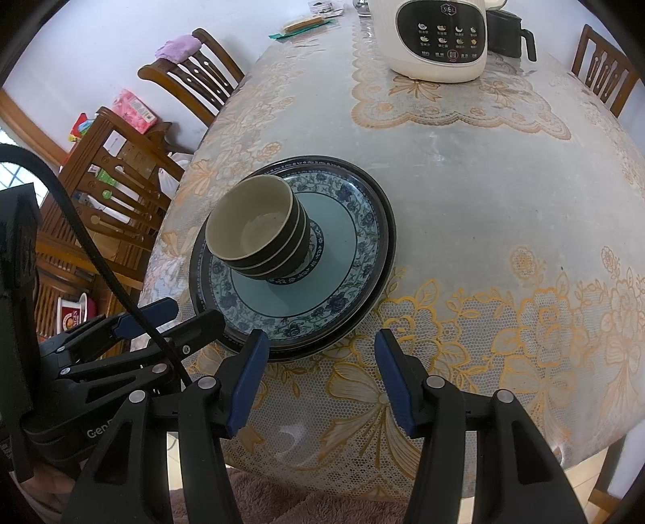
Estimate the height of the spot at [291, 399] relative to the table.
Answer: ~0.000 meters
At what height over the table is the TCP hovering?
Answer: ~0.039 meters
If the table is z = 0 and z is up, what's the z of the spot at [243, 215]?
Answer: ~0.055 meters
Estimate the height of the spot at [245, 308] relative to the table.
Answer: ~0.018 meters
